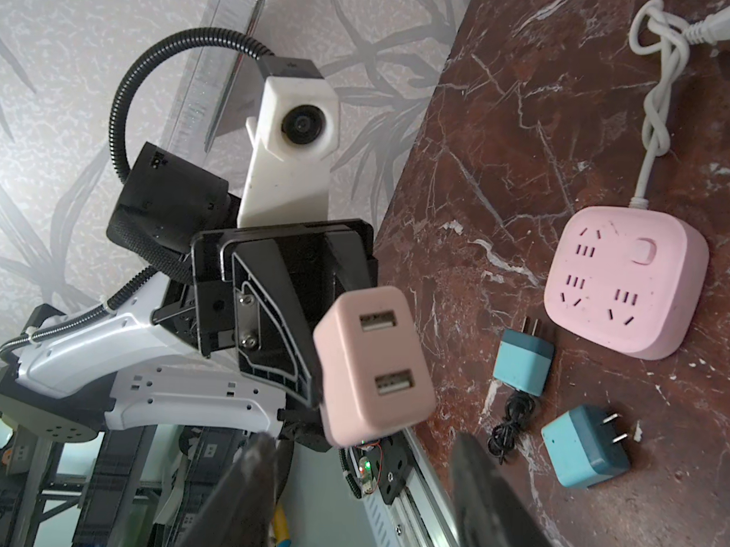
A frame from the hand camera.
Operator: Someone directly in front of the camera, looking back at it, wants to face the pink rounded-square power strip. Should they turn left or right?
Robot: left
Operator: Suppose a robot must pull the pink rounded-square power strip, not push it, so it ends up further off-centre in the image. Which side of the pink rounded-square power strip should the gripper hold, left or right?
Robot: right
